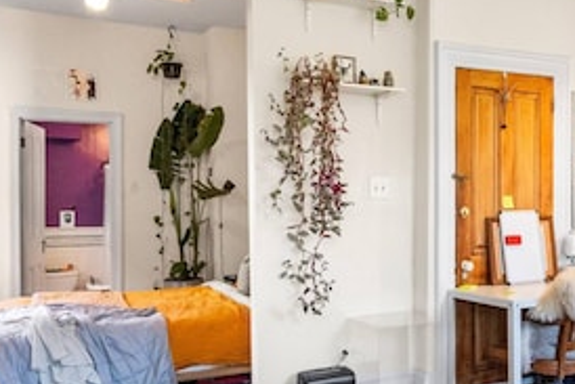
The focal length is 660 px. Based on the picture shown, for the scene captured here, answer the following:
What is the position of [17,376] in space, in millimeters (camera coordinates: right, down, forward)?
(-1386, 990, 3801)

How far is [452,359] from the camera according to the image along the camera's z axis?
3.58m

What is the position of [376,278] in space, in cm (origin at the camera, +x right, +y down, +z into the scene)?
(52, 49, 365)

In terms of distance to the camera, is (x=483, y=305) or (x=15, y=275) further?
(x=15, y=275)

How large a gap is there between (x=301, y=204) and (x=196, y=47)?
12.7ft

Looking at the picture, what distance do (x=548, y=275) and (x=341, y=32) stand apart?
6.32 ft

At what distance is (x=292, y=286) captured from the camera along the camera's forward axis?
3.48 meters

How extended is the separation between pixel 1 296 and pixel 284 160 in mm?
3909

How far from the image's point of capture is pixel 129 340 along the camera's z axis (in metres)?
4.00

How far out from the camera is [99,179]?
707 centimetres

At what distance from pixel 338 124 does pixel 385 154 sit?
33 centimetres

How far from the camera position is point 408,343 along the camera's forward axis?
12.2 feet

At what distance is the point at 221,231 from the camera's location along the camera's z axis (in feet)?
22.0

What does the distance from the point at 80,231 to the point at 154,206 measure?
2.47 feet

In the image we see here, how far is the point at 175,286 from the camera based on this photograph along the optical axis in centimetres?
648

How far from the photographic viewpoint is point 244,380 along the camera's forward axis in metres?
4.52

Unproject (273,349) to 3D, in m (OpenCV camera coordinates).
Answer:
(-0.05, 0.82, 3.44)

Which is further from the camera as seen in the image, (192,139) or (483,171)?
(192,139)

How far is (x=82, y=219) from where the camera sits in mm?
7132

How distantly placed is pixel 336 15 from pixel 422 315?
5.69 feet

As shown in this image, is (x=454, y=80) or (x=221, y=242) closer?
(x=454, y=80)
